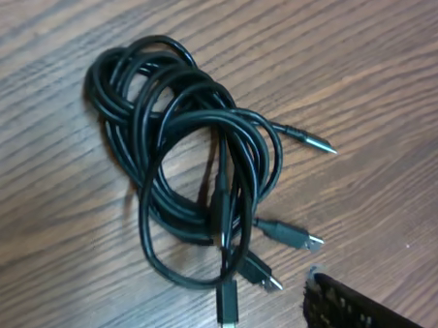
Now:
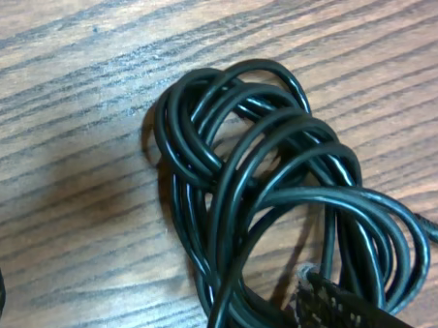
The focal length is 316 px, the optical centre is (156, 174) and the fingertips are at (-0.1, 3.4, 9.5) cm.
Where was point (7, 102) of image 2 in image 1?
out of view
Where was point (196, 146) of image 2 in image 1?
[115, 98]
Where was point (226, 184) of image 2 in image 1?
[137, 118]
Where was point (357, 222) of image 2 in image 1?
[231, 129]
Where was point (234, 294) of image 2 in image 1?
[155, 183]
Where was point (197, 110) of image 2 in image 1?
[113, 76]
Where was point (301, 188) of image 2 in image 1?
[188, 112]
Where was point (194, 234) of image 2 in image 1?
[128, 158]
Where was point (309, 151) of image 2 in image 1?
[188, 88]
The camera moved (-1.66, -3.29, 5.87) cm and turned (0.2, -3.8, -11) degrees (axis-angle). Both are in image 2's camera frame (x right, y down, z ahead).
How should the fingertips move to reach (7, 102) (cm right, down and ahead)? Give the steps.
Match in image 1: out of view, so can't triangulate
Depth ≈ 12.4 cm
Right of the camera = (x − centre x) × depth / focal length = (7 − 156) × 12.4 / 316 = -5.8 cm
Down from the camera = (y − centre y) × depth / focal length = (102 − 174) × 12.4 / 316 = -2.8 cm
From the fingertips = (right, down, depth) − fingertips = (-5.8, -2.8, 12.4) − (-0.1, 3.4, 9.5) = (-5.7, -6.2, 2.9) cm
Is that point where the fingertips would close? no
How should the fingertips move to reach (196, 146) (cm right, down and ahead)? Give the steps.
Match in image 1: (115, 98)
Lens distortion: small
Corrected for the turn = (115, 98) rotated by (-0.2, 3.8, 11) degrees = (151, 95)
Parallax in y = 95 − 146 = -51 px
Pixels from centre = 95 − 174 = -79 px
Depth = (focal length × move down − pixels from centre × move ahead) / parallax = (316 × (-3.29) − (-79) × 5.87) / (-51) = (-1039.64 − (-463.73)) / (-51) = -575.91 / (-51) = 11.3 cm
Right of the camera = (x − centre x) × depth / focal length = (196 − 156) × 11.3 / 316 = 1.4 cm
Down from the camera = (y − centre y) × depth / focal length = (146 − 174) × 11.3 / 316 = -1.0 cm
From the fingertips = (right, down, depth) − fingertips = (1.4, -1.0, 11.3) − (-0.1, 3.4, 9.5) = (1.5, -4.4, 1.8) cm
Is that point where the fingertips would close? no
